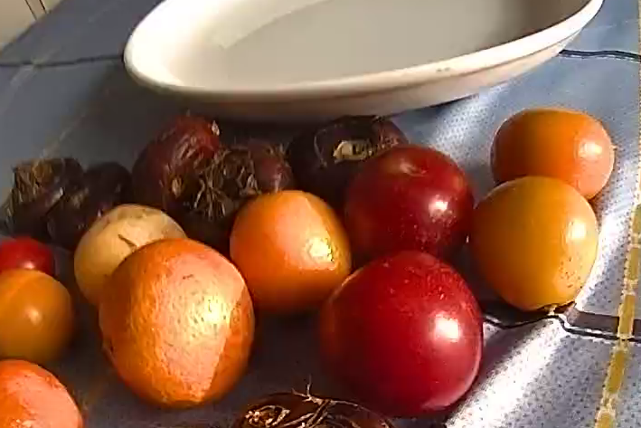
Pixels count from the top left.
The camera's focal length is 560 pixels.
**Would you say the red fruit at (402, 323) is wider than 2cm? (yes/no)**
Yes.

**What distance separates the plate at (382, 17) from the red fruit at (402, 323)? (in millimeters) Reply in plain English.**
As the crow flies, the plate at (382, 17) to the red fruit at (402, 323) is 227mm.

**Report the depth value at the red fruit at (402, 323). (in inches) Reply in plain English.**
The range from the camera to the red fruit at (402, 323) is 4.9in.

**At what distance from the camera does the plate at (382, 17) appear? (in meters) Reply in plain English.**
The plate at (382, 17) has a depth from the camera of 0.282m.

